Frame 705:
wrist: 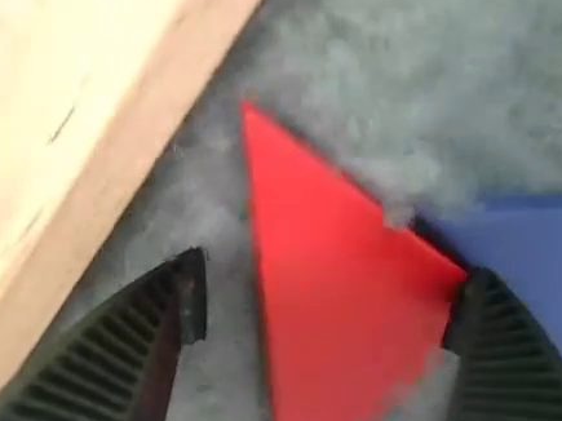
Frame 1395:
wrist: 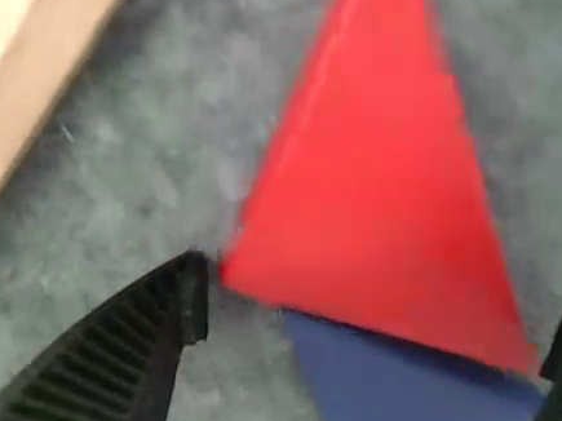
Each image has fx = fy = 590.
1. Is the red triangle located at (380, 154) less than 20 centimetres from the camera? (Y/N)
Y
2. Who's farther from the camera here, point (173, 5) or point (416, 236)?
point (416, 236)
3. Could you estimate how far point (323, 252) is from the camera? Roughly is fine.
~12 centimetres
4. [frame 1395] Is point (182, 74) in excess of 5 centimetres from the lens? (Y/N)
Y
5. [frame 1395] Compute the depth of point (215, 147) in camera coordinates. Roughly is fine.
~12 centimetres
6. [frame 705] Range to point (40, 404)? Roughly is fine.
~8 centimetres
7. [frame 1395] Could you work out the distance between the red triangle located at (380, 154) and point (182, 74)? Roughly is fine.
~4 centimetres
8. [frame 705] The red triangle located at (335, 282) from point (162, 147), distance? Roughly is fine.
~5 centimetres
